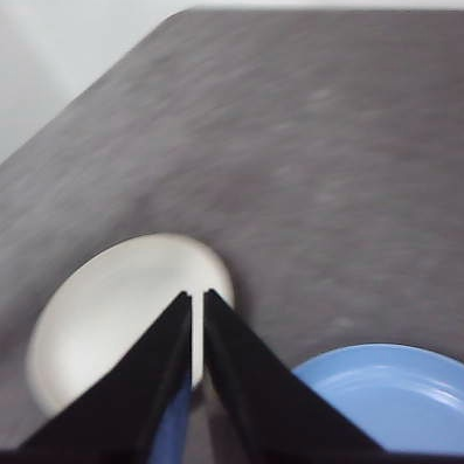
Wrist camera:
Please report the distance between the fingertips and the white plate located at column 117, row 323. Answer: 16.4 inches.
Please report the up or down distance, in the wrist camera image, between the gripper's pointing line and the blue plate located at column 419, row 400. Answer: 8.0 inches down.
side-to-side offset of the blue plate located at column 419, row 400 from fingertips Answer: 6.1 inches to the right.
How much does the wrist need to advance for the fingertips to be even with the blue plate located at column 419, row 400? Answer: 7.3 inches.
